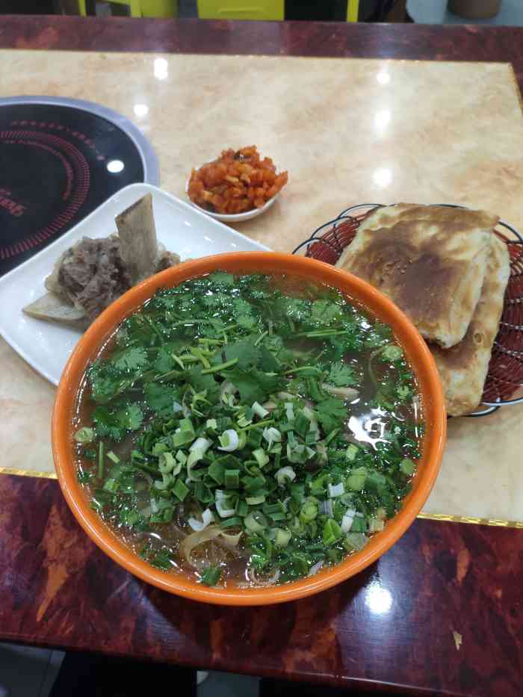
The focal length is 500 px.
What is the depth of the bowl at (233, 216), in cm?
47.6
